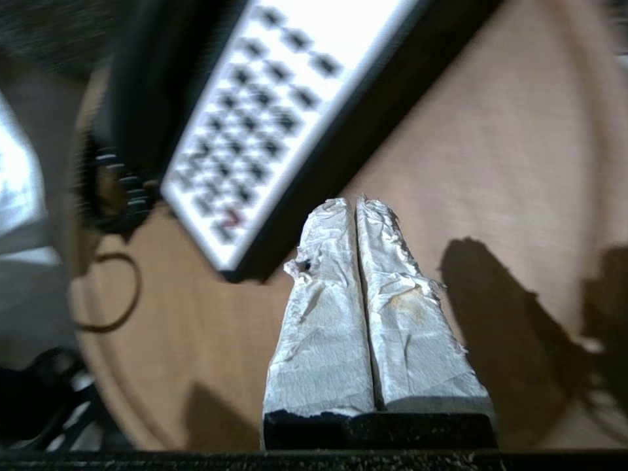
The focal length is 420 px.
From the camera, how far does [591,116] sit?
0.593 ft

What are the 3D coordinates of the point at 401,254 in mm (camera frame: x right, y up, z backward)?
(21, -5, -99)

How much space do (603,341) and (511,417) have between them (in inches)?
2.02

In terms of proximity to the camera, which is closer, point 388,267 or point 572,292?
point 388,267

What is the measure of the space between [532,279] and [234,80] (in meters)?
0.180

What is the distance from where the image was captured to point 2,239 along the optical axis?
20.47 inches

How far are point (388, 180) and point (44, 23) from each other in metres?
0.449

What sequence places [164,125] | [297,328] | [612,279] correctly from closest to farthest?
[297,328]
[612,279]
[164,125]

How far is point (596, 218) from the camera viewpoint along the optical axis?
0.580ft

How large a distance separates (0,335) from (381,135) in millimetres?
607

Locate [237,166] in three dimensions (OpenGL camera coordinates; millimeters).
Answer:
(-42, 37, -231)

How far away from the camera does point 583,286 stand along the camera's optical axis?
178mm

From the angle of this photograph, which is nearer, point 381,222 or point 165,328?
point 381,222

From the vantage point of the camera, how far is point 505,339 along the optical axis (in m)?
0.194

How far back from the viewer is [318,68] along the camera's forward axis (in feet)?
0.652

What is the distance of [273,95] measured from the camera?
0.214m

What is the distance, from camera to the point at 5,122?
46.5cm

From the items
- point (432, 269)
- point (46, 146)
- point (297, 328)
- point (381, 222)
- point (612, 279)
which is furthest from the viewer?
point (46, 146)

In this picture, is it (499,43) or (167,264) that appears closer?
(499,43)

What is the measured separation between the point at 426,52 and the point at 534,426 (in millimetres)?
183

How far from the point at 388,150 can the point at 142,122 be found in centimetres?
14.7

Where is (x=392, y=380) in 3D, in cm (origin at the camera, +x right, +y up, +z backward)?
(1.4, -2.6, -7.4)

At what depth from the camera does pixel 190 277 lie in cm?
29.9
